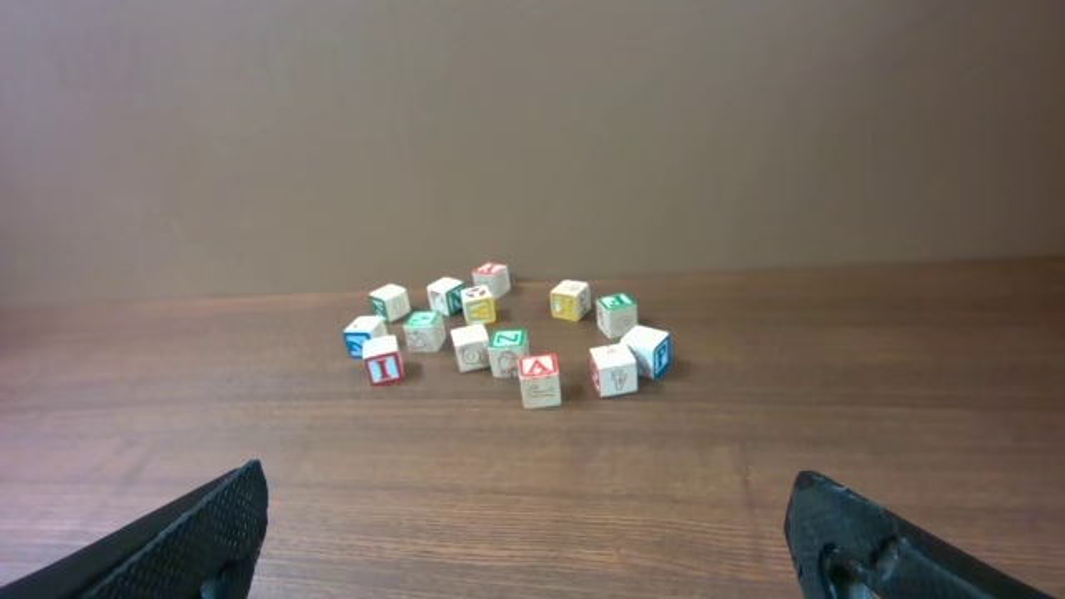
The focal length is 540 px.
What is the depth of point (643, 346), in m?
0.431
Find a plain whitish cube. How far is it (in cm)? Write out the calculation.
Pixel: (616, 376)
Edges: (612, 345), (616, 394)
Size in the image = √((616 - 612)² + (394 - 345)²) = 49 px
True size ≈ 3.9 cm
Depth = focal length × true size / size in the image = 540 × 3.9 / 49 = 43.0 cm
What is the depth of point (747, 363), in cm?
44.5
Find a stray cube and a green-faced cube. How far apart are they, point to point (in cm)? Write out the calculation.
Stray cube: at (468, 335), depth ≈ 48.0 cm
Green-faced cube: at (508, 343), depth ≈ 45.9 cm
Gap across the image ≈ 3.7 cm
Depth gap = 48.0 - 45.9 = 2.1 cm
Total distance = √(gap across the image² + depth gap²) = √(3.7² + 2.1²) = 4.3 cm
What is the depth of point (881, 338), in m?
0.453
